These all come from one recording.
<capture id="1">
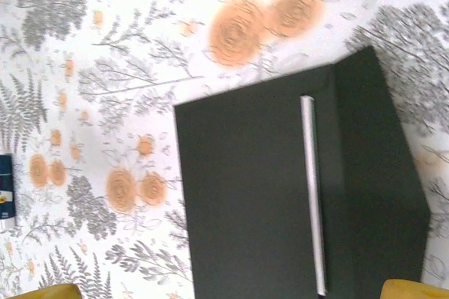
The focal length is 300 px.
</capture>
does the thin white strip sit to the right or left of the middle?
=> Right.
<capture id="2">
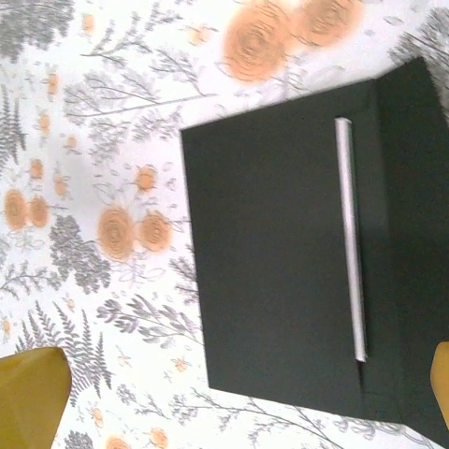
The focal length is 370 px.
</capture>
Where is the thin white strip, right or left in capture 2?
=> Right.
